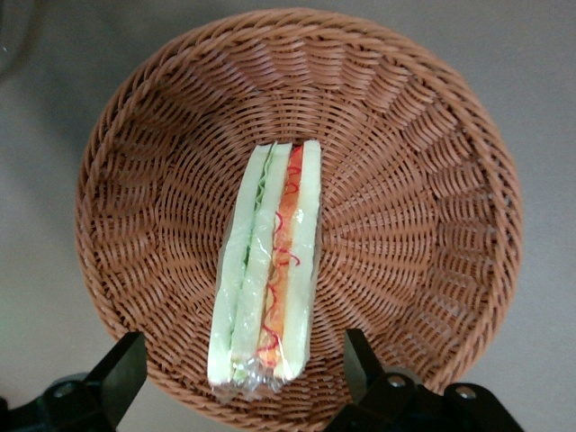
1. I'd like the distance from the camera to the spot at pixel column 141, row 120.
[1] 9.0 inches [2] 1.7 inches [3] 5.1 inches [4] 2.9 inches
[1]
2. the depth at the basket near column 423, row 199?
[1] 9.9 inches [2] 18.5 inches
[1]
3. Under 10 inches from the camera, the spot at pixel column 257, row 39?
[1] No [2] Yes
[2]
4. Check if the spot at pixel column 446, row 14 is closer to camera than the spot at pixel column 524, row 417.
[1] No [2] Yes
[2]
